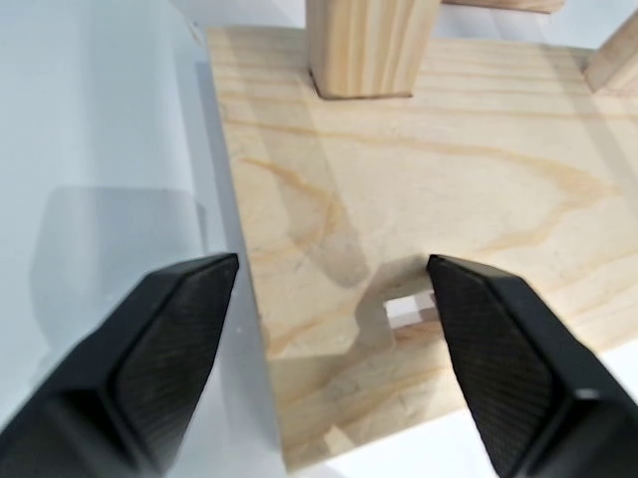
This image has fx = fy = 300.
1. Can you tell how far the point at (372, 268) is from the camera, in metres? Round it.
0.10 metres.
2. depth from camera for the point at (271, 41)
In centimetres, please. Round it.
13 centimetres.
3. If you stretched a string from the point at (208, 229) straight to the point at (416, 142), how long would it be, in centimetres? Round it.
9 centimetres.
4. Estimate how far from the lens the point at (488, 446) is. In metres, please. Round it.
0.07 metres.
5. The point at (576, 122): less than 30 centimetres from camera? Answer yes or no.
Yes.
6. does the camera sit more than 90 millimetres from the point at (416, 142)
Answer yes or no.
Yes.
